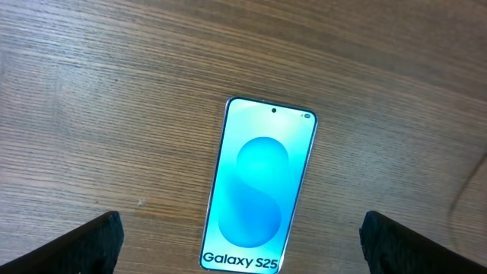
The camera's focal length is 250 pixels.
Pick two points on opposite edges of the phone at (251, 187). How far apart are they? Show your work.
Physical size: about 7.0 cm
Edge pixels: (213, 181), (297, 196)
Size in pixels = sqrt((297 - 213)^2 + (196 - 181)^2) = 85 px
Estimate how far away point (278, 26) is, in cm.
18.1
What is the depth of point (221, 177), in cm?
19.2
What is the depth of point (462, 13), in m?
0.20
